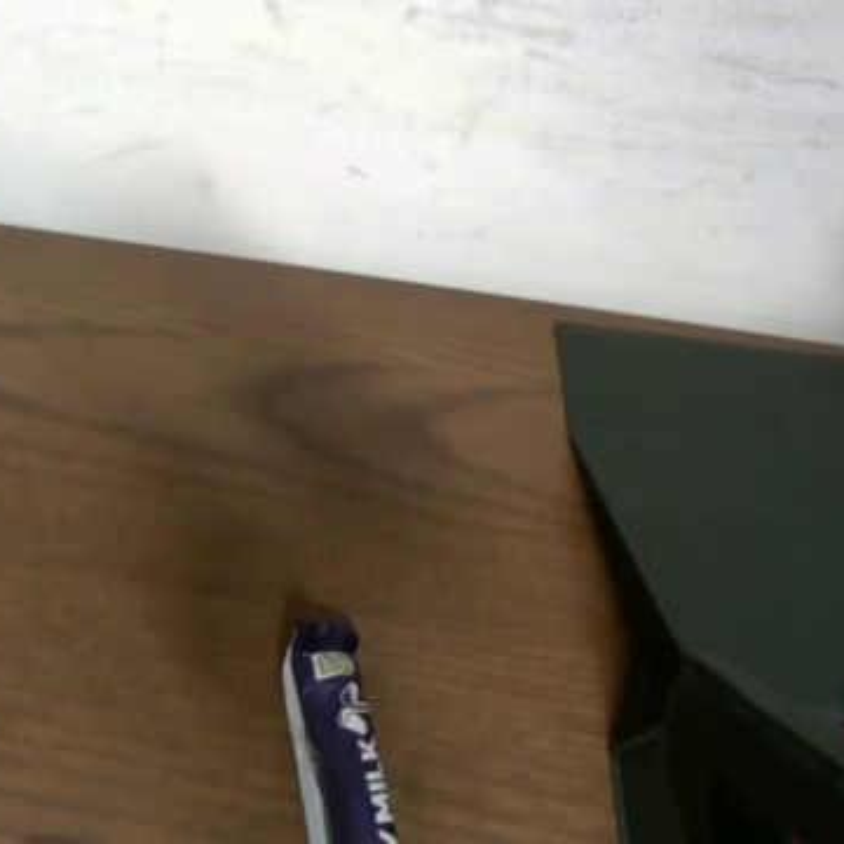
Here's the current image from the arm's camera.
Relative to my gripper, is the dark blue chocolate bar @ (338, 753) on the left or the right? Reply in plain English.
From the hand's current position, the dark blue chocolate bar @ (338, 753) is to the right.

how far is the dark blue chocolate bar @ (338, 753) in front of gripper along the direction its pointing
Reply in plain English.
Along where the gripper points, the separation between its tips and the dark blue chocolate bar @ (338, 753) is 13.8 centimetres.

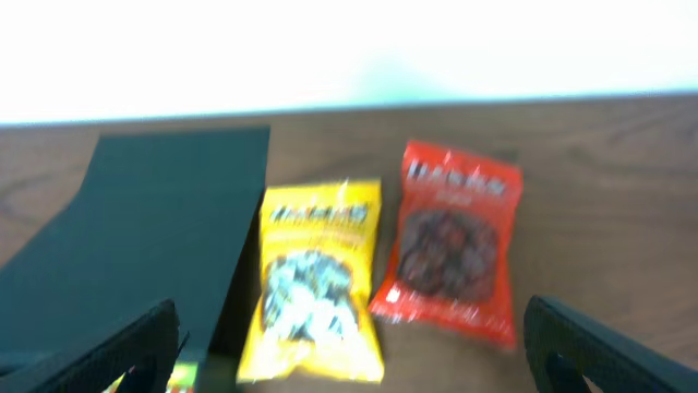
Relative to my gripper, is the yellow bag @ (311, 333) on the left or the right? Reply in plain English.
From the hand's current position, the yellow bag @ (311, 333) is to the left.

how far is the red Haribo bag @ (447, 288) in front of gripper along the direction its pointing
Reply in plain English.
Along where the gripper points, the separation between its tips and the red Haribo bag @ (447, 288) is 15.0 centimetres.

